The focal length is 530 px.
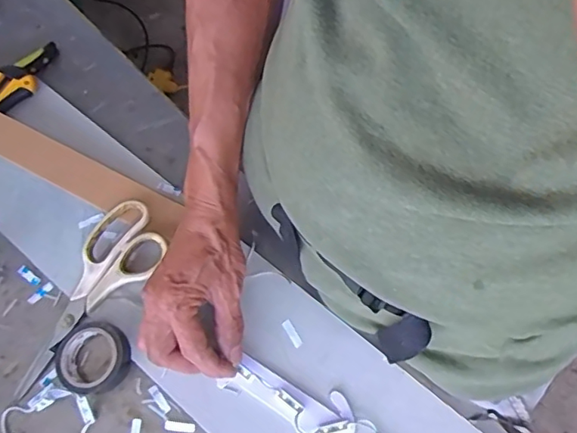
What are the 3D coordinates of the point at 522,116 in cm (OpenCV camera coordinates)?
(10.5, -4.5, 23.0)

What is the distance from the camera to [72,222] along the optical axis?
528 millimetres

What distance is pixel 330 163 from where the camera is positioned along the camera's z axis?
28.7 cm

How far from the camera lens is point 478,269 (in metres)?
0.271

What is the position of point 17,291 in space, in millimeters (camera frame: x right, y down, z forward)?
(-249, 69, 509)

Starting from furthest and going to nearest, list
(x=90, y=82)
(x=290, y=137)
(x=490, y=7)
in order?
(x=90, y=82)
(x=290, y=137)
(x=490, y=7)

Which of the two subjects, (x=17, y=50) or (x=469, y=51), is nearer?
(x=469, y=51)

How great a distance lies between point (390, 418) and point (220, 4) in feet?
1.154

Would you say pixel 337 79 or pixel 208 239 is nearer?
pixel 337 79

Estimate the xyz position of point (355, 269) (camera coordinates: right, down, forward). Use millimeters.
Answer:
(40, 31, 313)

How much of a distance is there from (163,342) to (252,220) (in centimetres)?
14.4

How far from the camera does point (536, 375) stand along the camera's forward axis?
0.410 metres

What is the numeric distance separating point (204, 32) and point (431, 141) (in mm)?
223

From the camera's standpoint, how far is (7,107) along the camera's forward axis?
56.9 centimetres

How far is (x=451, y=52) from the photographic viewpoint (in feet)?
0.751

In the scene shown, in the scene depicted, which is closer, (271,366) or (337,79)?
(337,79)

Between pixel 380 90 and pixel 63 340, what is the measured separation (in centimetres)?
36.0

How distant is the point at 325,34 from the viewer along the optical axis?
28.1cm

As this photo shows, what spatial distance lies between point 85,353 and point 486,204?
0.382m

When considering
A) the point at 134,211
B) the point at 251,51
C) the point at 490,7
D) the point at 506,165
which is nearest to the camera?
the point at 490,7

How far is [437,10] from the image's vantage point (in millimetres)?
229

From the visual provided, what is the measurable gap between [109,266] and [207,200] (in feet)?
0.427

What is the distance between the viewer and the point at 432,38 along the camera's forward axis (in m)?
0.231
